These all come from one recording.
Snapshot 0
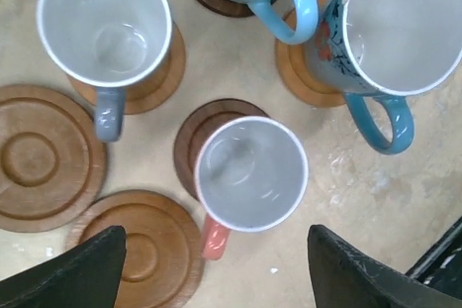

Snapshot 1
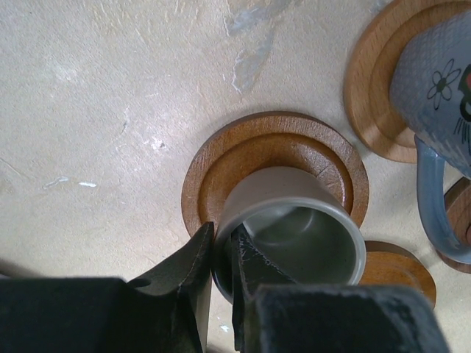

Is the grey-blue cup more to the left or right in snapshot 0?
left
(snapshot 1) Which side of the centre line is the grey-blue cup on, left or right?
right
